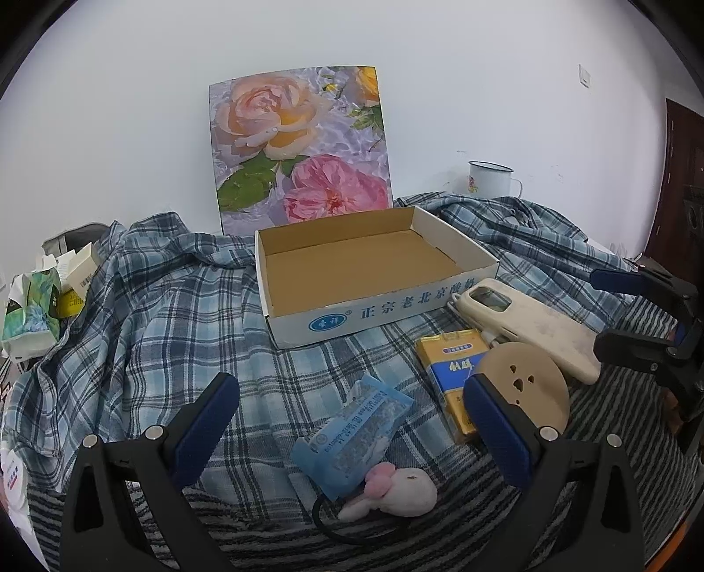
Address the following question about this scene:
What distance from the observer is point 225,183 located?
1.239 ft

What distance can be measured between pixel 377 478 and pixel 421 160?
23.97 inches

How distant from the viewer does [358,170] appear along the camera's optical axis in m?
0.422

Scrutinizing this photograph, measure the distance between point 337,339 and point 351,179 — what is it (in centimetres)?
30.2

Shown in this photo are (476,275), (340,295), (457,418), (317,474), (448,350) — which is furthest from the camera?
(340,295)

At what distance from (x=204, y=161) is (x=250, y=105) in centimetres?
13.9

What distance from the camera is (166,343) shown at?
0.705 feet

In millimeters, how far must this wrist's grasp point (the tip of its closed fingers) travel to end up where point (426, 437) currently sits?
81

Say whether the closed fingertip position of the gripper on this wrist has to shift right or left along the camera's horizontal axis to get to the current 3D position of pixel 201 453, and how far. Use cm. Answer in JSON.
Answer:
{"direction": "left", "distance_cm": 4.8}

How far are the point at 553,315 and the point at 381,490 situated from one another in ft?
0.696

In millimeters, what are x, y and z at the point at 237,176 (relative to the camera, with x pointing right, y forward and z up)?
(-185, 379, 195)

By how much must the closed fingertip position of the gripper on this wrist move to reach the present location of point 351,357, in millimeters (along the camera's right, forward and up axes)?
(0, 88, -15)

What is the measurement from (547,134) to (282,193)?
0.845 m

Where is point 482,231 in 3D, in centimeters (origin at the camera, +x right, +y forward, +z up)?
(20.6, 38.3, 10.4)

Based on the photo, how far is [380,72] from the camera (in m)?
0.406

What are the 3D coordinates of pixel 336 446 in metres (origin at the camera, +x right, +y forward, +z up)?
(-0.008, 0.125, -0.077)

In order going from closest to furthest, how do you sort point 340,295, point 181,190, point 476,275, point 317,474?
1. point 317,474
2. point 476,275
3. point 340,295
4. point 181,190

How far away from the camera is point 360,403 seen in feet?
0.482

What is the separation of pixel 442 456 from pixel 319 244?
0.306m

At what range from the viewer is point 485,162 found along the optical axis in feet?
1.789

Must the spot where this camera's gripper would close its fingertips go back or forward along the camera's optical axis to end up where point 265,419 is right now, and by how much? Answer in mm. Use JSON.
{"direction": "forward", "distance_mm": 42}

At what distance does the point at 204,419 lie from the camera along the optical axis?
0.073 meters

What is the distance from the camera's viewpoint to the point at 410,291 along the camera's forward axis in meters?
0.229

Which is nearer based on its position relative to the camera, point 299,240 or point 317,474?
point 317,474

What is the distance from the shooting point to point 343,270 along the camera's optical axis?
32.2cm

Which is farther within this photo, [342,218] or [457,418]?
[342,218]

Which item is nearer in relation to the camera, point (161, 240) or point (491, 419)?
point (491, 419)
